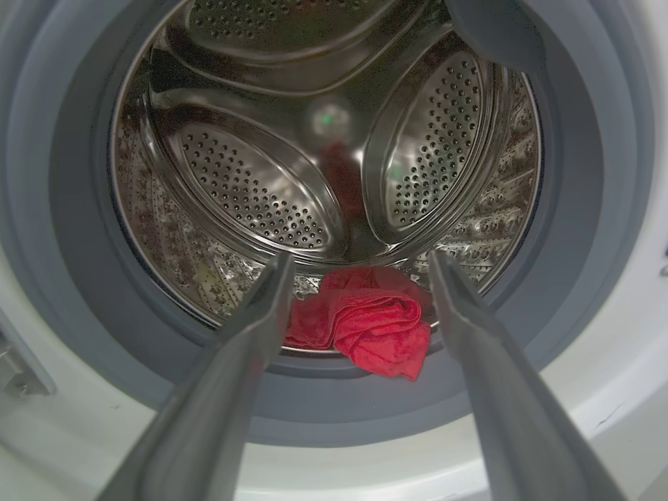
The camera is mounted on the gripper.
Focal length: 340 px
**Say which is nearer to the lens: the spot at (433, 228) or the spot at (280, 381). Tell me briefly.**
I'd say the spot at (280, 381).

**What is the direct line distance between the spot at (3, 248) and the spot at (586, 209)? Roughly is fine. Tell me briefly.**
My estimate is 311 mm.

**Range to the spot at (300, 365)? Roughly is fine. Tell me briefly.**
Maybe 328 mm.

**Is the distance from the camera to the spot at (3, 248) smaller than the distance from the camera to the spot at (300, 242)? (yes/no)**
yes

